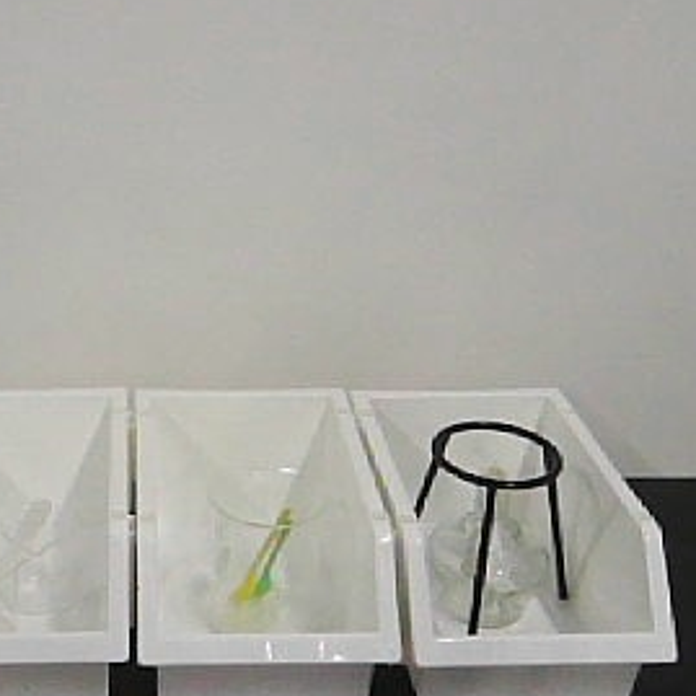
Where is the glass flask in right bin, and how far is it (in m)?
(516, 596), 0.864 m
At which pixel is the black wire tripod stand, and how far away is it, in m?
(441, 467), 0.927 m
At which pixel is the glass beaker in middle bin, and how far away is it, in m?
(254, 523), 0.938 m
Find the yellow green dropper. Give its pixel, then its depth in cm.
(257, 586), 85.9 cm
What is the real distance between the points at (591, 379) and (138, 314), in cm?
35.9
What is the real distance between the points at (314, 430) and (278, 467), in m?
0.040
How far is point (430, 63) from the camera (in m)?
0.893
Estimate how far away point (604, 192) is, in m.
0.939
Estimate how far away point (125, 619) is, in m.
0.750
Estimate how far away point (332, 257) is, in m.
0.947
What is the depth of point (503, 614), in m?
0.859
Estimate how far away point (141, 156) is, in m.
0.918
